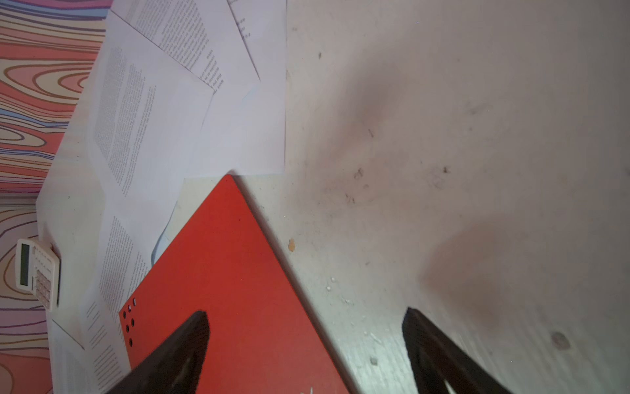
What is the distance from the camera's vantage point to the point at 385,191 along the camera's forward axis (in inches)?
4.66

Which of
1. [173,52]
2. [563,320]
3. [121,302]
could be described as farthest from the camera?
[121,302]

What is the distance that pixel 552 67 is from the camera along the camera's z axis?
0.085m

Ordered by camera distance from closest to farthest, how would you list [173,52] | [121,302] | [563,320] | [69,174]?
1. [563,320]
2. [173,52]
3. [121,302]
4. [69,174]

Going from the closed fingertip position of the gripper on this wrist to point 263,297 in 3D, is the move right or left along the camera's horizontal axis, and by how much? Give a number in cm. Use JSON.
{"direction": "left", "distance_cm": 2.8}

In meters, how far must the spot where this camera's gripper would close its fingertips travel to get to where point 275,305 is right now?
0.069

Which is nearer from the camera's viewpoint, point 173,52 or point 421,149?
point 421,149

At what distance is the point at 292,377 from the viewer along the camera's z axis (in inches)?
5.86

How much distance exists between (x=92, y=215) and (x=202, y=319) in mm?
418

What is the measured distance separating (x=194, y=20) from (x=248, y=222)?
192mm

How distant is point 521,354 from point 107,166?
18.24 inches

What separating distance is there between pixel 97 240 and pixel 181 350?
0.402 metres

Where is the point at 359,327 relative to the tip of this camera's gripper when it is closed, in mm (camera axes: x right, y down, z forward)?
(33, 20, 32)

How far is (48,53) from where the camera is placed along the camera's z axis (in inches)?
14.38

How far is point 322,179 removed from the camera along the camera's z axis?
138 millimetres

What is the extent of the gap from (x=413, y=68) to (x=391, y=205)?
66mm

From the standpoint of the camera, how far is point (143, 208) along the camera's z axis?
0.267m

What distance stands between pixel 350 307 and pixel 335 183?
0.225 feet

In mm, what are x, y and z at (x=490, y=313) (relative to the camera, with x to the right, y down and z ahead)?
(81, 48, 95)

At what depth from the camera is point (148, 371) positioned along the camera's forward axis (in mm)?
64

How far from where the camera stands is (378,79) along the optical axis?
0.394ft

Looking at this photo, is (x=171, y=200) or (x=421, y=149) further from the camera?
(x=171, y=200)

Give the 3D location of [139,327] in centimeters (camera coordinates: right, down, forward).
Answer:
(-18.6, 13.9, 25.0)

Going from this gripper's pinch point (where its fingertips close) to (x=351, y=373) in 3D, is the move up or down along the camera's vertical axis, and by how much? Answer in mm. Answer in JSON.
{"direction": "down", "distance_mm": 46}

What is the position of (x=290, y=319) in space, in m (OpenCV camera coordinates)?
(-0.009, 0.078, 0.149)

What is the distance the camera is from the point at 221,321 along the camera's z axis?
186 mm

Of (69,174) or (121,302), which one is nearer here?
(121,302)
